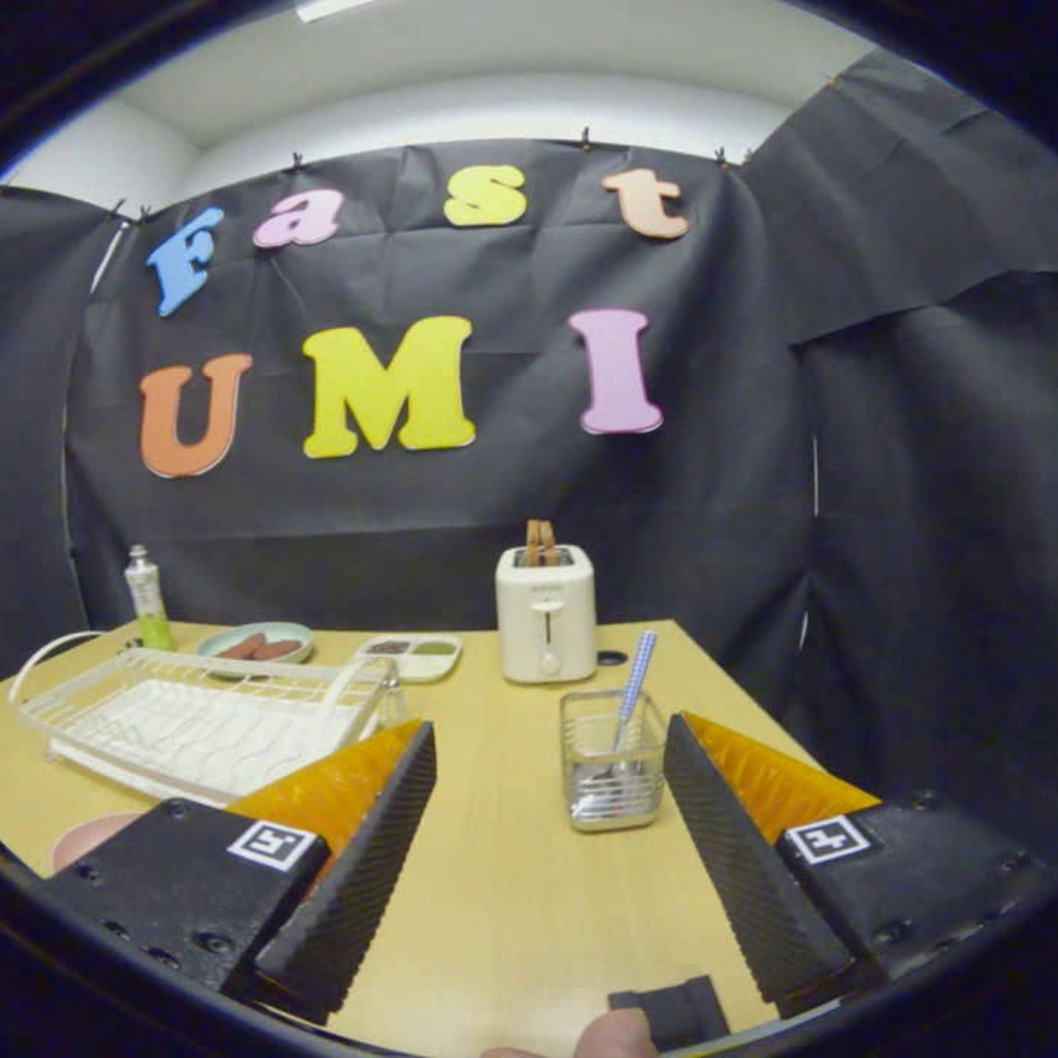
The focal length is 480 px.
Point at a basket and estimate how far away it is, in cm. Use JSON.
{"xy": [187, 725], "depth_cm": 36.8}
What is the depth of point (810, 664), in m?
0.93
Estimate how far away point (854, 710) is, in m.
0.75
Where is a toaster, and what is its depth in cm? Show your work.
Location: (545, 592)
Opposite edges: (498, 616), (593, 611)
Size in pixels = sqrt((593 - 498)**2 + (616 - 611)**2) = 95 px
Actual size ~ 11.7 cm
Depth = focal length * actual size / size in pixels = 480 * 11.7 / 95 = 59.1 cm
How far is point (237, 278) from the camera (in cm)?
73.5
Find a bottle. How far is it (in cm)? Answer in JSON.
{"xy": [160, 634], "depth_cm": 57.8}
